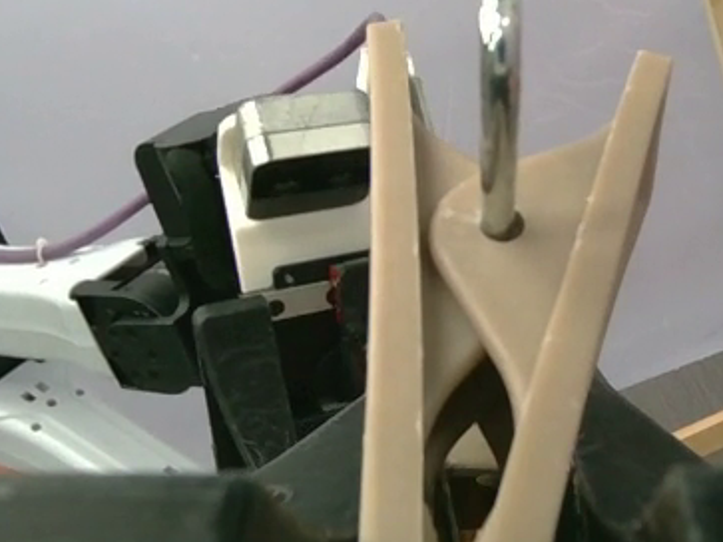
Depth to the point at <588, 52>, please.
The camera sees the point at <588, 52> at a depth of 723 mm.
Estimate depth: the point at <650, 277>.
In this image, the depth of the point at <650, 277> is roughly 802 mm.
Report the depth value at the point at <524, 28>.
In camera coordinates, the point at <524, 28> has a depth of 719 mm.
